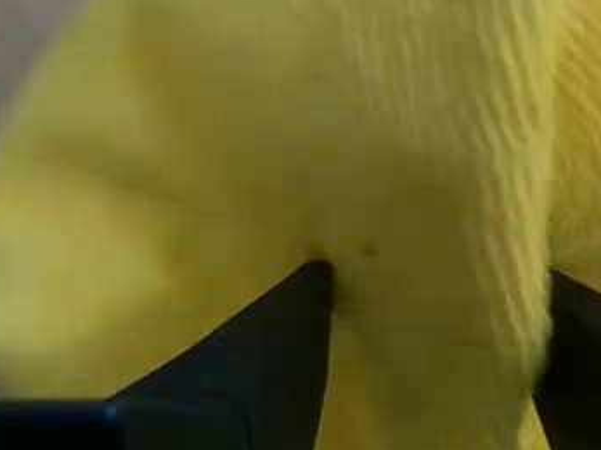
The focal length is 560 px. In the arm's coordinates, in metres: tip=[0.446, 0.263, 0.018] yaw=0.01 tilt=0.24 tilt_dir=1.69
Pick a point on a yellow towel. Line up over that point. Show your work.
Yellow towel: pixel (452, 82)
Where the gripper would land: (429, 282)
Offset right in the image ≈ 0.000 m
Offset up in the image ≈ 0.036 m
Image right, in the arm's axes = (cos(yaw), sin(yaw)) = (cos(0.01), sin(0.01)) = (1.000, 0.010)
Image up, in the arm's axes = (-sin(yaw), cos(yaw)) = (-0.010, 1.000)
Move = offset right · image right + offset up · image up = 0.000 · (1.000, 0.010) + 0.036 · (-0.010, 1.000) = (0.000, 0.036) m
New position = tip + move = (0.446, 0.263) + (0.000, 0.036) = (0.446, 0.299) m
Distance to move = √(0.000² + 0.036²) = 0.036 m
Lined up already (within 0.02 m)? 0.036 ≥ 0.02, so no
